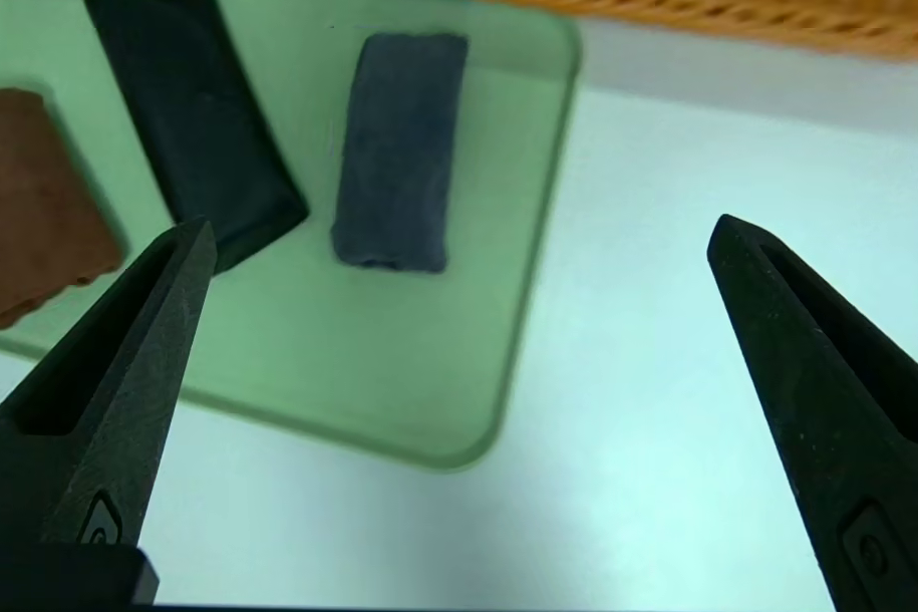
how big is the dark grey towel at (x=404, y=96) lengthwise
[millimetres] about 122 mm
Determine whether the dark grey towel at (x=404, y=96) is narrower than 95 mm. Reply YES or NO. YES
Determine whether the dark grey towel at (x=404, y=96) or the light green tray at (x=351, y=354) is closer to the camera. the dark grey towel
